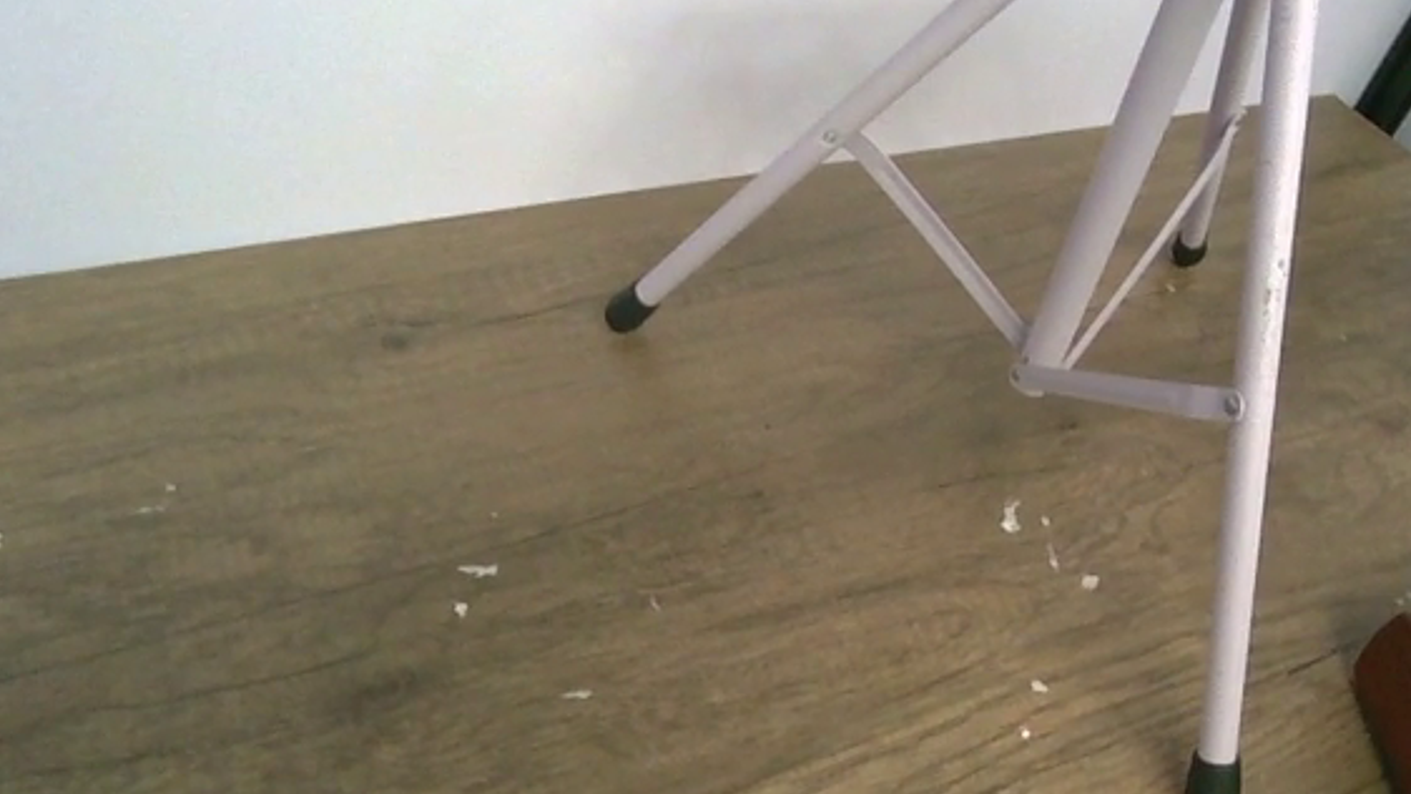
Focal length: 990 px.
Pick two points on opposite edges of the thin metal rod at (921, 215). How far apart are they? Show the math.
Physical span ≈ 12.1 cm
Endpoints: (855, 136), (1024, 338)
Span in pixels = √((1024 - 855)² + (338 - 136)²) = 263 px
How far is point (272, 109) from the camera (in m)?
0.457
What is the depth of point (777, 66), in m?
0.552
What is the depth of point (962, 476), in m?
0.467
